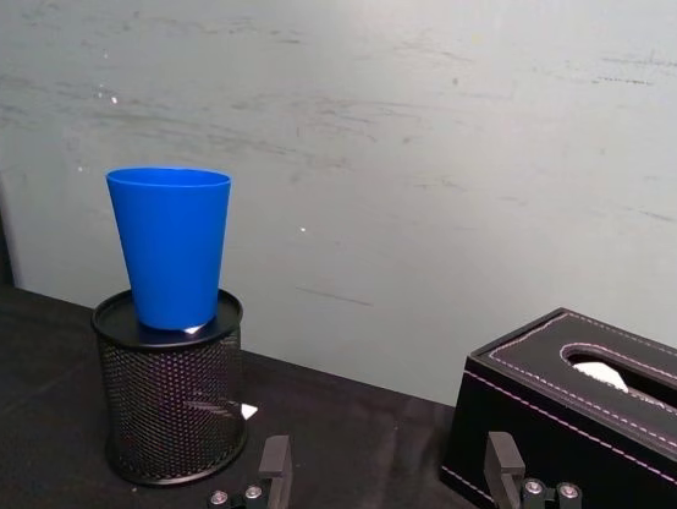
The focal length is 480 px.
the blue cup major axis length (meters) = 0.095
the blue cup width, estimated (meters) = 0.051
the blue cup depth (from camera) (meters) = 0.234
